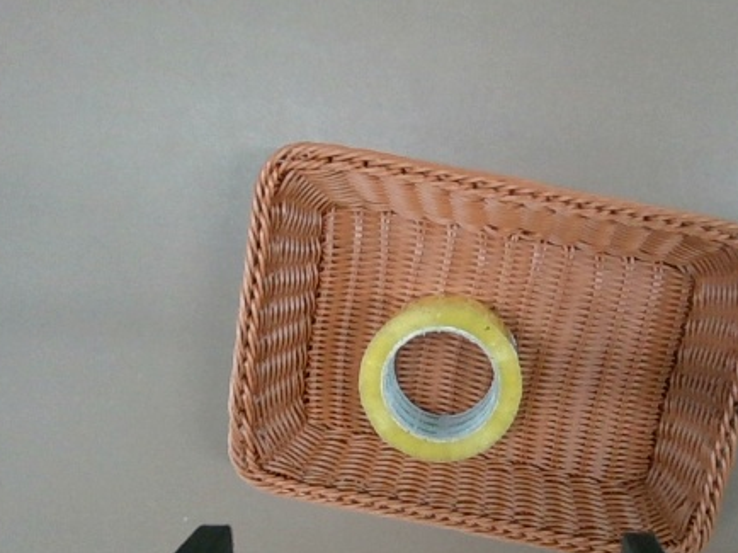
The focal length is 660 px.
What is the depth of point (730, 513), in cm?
52.0
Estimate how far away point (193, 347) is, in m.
0.514
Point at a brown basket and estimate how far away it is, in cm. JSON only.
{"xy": [631, 303], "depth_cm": 48.7}
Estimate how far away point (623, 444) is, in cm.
50.7
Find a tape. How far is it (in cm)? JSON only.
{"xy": [432, 438], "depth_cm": 46.3}
